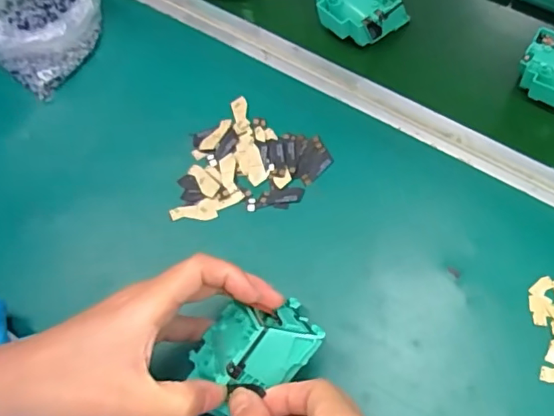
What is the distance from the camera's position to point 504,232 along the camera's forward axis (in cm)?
38.9

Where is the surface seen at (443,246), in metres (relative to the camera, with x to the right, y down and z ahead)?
(0.137, 0.031, 0.392)

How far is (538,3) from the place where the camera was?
49.7 centimetres

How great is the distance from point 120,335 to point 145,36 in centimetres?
34.0

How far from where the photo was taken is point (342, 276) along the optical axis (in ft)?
1.301

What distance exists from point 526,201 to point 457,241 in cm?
7.5

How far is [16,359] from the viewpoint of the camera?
307 mm

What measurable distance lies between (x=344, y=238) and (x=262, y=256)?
0.217 feet

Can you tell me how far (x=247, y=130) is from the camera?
46.4 centimetres

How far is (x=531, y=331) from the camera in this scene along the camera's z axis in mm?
353

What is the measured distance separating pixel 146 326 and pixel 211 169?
0.185 metres

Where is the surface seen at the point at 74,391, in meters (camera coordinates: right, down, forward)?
(-0.096, 0.092, 0.290)

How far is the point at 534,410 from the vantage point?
33.3 centimetres

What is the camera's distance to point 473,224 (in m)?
0.394

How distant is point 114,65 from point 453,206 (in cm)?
35.5

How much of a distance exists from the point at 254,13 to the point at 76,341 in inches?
15.47

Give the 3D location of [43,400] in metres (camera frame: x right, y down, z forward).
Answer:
(-0.111, 0.095, 0.291)

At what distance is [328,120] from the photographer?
0.459 meters
